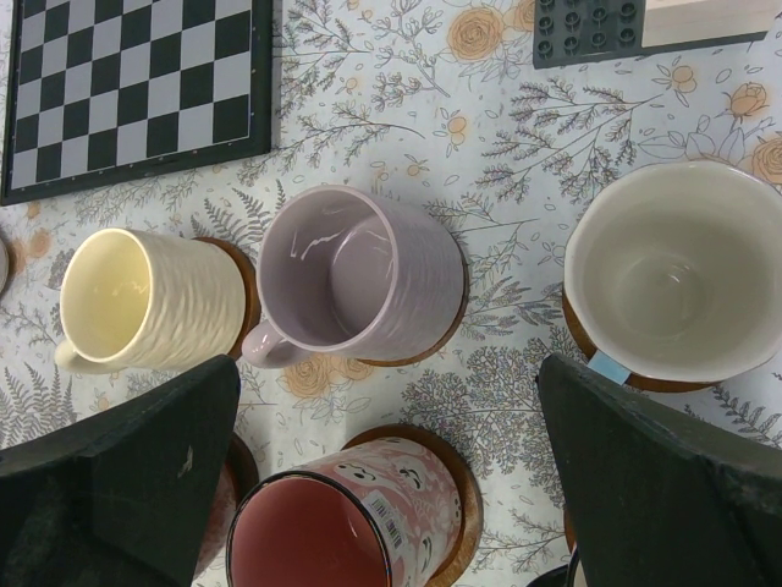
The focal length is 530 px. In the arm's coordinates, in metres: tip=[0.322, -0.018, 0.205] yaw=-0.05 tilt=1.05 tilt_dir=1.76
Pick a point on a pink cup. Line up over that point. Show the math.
Pink cup: at (380, 492)
Going straight down, the gripper lands at: (516, 365)
Offset right in the image ≈ -0.045 m
Offset up in the image ≈ -0.058 m
Image right, in the arm's axes = (cos(yaw), sin(yaw)) = (cos(-0.05), sin(-0.05)) = (0.999, -0.050)
Image up, in the arm's axes = (-sin(yaw), cos(yaw)) = (0.050, 0.999)
Move = offset right × image right + offset up × image up = -0.045 × (0.999, -0.050) + (-0.058) × (0.050, 0.999) = (-0.048, -0.056) m
Target = tip + move = (0.322, -0.018) + (-0.048, -0.056) = (0.274, -0.074) m
Length of the move = √((-0.048)² + (-0.056)²) = 0.074 m
Lined up before the move (within 0.02 m)? 0.074 ≥ 0.02, so no
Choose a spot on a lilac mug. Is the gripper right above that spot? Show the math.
Lilac mug: at (358, 263)
Going straight down, the gripper lands at: (516, 365)
Offset right in the image ≈ -0.106 m
Offset up in the image ≈ 0.073 m
Image right, in the arm's axes = (cos(yaw), sin(yaw)) = (cos(-0.05), sin(-0.05)) = (0.999, -0.050)
Image up, in the arm's axes = (-sin(yaw), cos(yaw)) = (0.050, 0.999)
Move = offset right × image right + offset up × image up = -0.106 × (0.999, -0.050) + 0.073 × (0.050, 0.999) = (-0.102, 0.078) m
Target = tip + move = (0.322, -0.018) + (-0.102, 0.078) = (0.220, 0.060) m
Length of the move = √((-0.102)² + 0.078²) = 0.128 m
Lined up (within 0.02 m)? 0.128 ≥ 0.02, so no
